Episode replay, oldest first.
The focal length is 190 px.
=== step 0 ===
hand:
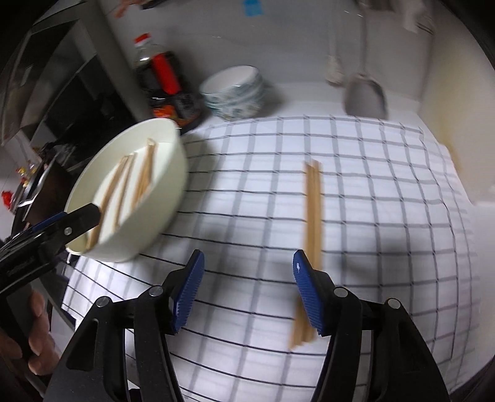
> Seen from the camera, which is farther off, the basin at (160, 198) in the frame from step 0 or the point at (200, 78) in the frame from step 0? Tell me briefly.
the point at (200, 78) in the frame from step 0
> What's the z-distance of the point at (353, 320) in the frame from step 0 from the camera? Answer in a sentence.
I'd estimate 0.056 m.
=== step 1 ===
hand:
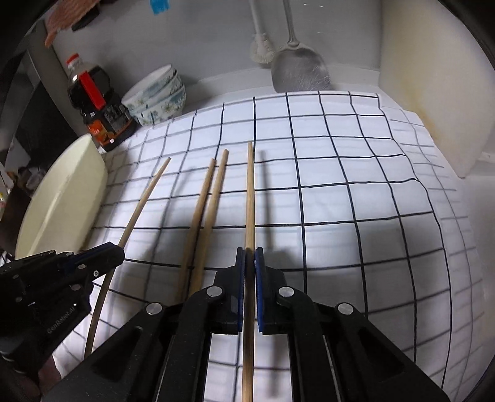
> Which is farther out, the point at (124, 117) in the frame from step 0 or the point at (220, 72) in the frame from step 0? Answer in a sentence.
The point at (124, 117) in the frame from step 0 sits farther back.
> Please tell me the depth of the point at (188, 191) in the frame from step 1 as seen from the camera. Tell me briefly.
Depth: 0.205 m.
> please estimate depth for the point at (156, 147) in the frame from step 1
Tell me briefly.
Somewhere near 0.266 m.
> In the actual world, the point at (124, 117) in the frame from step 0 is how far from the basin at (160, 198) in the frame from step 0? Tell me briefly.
Estimated: 0.353 m.
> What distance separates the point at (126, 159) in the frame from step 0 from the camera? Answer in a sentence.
Its depth is about 0.363 m.
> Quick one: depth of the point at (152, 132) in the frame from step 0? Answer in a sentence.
I'd estimate 0.340 m.
